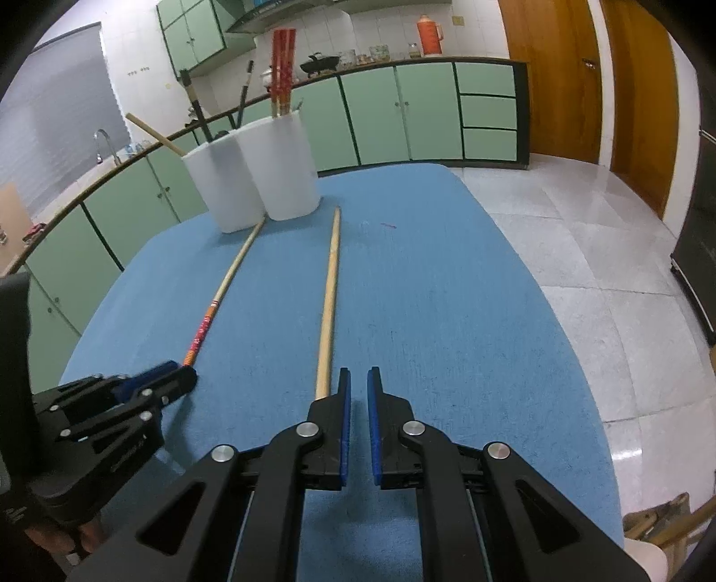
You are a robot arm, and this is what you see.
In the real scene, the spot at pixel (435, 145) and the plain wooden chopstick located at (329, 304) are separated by 179.9 centimetres, point to point.
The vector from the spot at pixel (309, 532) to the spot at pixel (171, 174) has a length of 184.8 centimetres.
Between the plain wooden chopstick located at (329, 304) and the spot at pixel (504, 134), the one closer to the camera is the plain wooden chopstick located at (329, 304).
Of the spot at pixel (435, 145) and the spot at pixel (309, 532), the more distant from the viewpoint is the spot at pixel (435, 145).
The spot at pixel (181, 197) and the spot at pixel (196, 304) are 163.0 centimetres apart.
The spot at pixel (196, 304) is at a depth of 23.2 centimetres.
